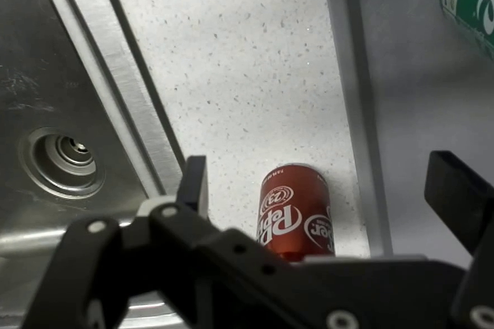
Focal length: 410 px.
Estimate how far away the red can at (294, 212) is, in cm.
30.6
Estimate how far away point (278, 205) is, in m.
0.297
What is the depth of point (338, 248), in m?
0.385
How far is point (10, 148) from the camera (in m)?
0.539
